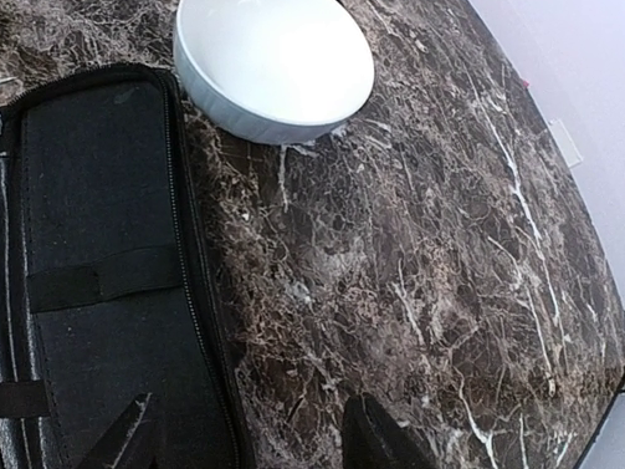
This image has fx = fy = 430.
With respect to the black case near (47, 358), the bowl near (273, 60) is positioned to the right in the frame.
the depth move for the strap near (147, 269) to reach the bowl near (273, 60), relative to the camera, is farther
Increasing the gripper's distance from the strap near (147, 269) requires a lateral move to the right.
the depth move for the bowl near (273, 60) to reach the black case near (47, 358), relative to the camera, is closer
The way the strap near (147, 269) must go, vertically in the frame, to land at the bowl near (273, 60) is up.
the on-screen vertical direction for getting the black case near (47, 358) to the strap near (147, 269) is up
